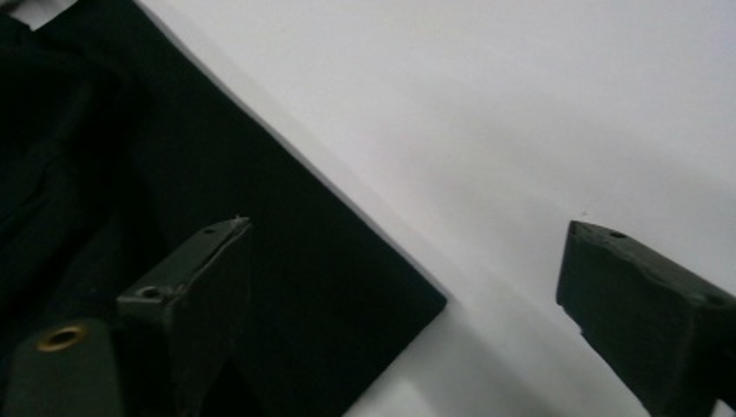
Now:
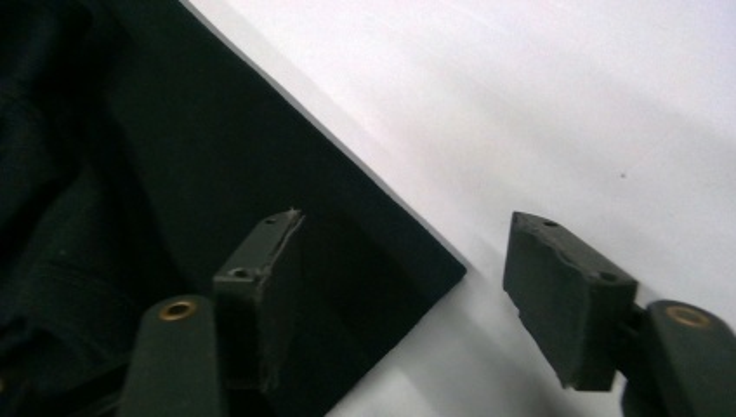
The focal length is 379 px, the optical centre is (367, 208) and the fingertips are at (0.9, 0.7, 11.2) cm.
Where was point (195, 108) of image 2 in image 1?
[209, 160]
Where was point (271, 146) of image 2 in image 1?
[277, 193]
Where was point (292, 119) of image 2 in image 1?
[293, 168]
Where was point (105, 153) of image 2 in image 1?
[129, 201]
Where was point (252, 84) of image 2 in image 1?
[258, 137]
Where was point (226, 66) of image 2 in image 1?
[238, 123]
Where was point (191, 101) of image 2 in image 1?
[206, 154]
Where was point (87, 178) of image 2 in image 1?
[114, 223]
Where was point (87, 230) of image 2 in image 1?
[114, 270]
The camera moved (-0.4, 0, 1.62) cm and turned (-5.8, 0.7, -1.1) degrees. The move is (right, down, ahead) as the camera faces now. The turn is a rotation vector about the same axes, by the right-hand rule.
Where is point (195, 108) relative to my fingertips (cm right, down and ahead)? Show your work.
Match in image 1: (209, 160)
Lens distortion: small
With the camera's turn undone = (209, 160) rotated by (5.8, -0.7, 1.1) degrees = (202, 117)
Disparity in y = 117 − 108 = 9 px, too small to triangulate
Estimated depth ≈ 15.2 cm
Right of the camera = (x − centre x) × depth ÷ focal length = (195 − 367) × 15.2 ÷ 379 = -6.9 cm
Down from the camera = (y − centre y) × depth ÷ focal length = (108 − 208) × 15.2 ÷ 379 = -4.0 cm
Offset = (right, down, depth) − fingertips = (-6.9, -4.0, 15.2) − (0.9, 0.7, 11.2) = (-7.8, -4.7, 4.0) cm
Would the fingertips close on that exact spot? no
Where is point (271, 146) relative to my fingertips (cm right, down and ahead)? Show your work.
Match in image 1: (277, 193)
Lens distortion: small
With the camera's turn undone = (277, 193) rotated by (5.8, -0.7, 1.1) degrees = (272, 152)
Disparity in y = 152 − 146 = 6 px, too small to triangulate
Estimated depth ≈ 13.1 cm
Right of the camera = (x − centre x) × depth ÷ focal length = (271 − 367) × 13.1 ÷ 379 = -3.3 cm
Down from the camera = (y − centre y) × depth ÷ focal length = (146 − 208) × 13.1 ÷ 379 = -2.1 cm
Offset = (right, down, depth) − fingertips = (-3.3, -2.1, 13.1) − (0.9, 0.7, 11.2) = (-4.2, -2.8, 1.9) cm
Would the fingertips close on that exact spot? no
